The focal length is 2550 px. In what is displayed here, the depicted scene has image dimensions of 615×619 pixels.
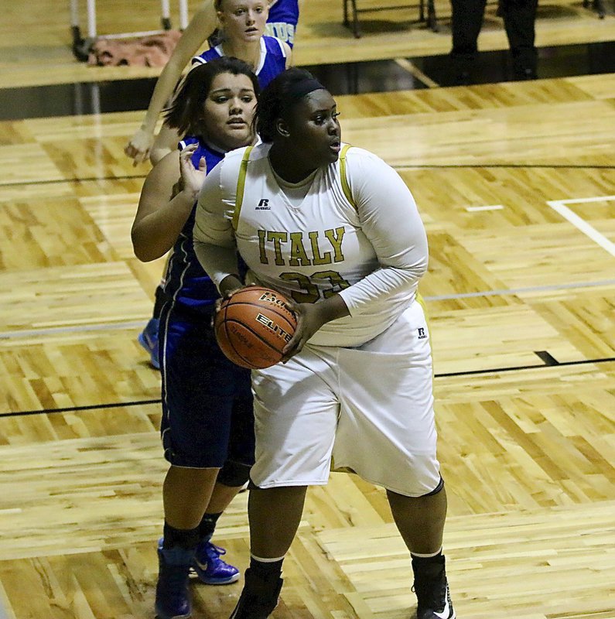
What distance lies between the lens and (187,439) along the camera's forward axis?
5.84 m

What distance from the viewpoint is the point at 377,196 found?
17.0ft

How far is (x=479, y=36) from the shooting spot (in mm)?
19719

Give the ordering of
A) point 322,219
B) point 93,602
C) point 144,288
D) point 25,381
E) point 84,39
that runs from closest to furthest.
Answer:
1. point 322,219
2. point 93,602
3. point 25,381
4. point 144,288
5. point 84,39

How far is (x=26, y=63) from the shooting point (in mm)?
18672

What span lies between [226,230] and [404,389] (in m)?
0.52

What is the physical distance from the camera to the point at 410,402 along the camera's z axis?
18.2ft

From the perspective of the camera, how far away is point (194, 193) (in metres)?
5.53

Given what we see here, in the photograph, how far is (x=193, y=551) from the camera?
20.2 ft

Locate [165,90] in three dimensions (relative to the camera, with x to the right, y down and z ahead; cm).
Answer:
(-47, -72, 837)

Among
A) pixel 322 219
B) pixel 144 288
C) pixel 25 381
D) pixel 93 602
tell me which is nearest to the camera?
pixel 322 219

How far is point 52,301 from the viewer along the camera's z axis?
10.5 metres

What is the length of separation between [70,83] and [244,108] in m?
11.8

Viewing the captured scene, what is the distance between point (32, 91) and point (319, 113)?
12.1m

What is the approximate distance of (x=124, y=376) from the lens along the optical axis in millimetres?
9180

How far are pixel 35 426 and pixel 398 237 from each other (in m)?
3.40

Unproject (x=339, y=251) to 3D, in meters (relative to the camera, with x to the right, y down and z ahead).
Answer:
(0.07, -0.12, 5.28)

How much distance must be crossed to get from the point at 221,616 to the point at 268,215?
139 cm

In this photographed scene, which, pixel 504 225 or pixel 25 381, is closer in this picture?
pixel 25 381

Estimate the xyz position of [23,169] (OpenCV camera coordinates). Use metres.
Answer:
(-1.54, -0.76, 13.86)

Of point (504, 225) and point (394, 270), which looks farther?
point (504, 225)

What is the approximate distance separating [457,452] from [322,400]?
2457 mm
